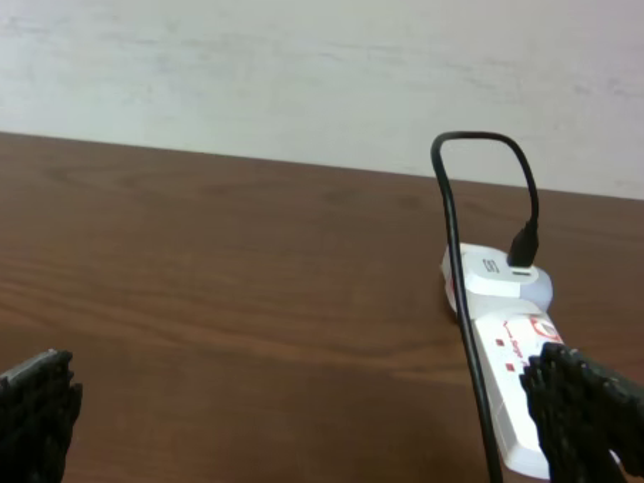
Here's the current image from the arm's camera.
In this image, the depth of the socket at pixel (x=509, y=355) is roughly thirty centimetres.
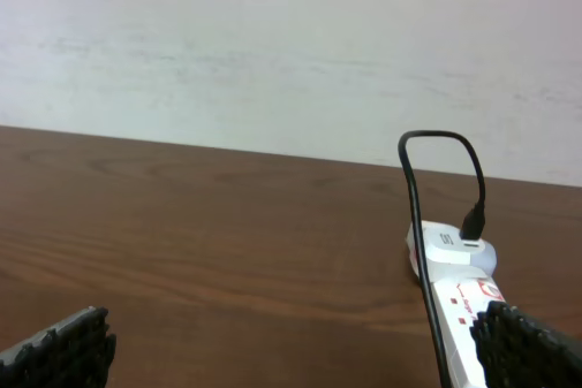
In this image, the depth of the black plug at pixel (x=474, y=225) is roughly thirty-three centimetres.
